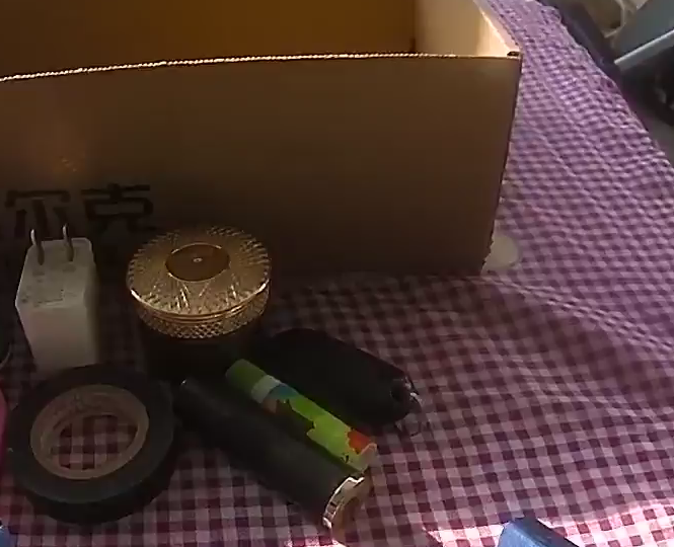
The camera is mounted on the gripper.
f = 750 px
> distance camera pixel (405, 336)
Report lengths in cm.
Maybe 30.9 centimetres.
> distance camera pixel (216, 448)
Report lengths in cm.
Maybe 25.8 centimetres.
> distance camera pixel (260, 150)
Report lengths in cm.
Maybe 29.1 centimetres.
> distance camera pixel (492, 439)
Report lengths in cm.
Maybe 27.0 centimetres.
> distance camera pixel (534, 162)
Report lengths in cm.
Maybe 41.9 centimetres.
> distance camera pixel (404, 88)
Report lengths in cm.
Maybe 27.7 centimetres.
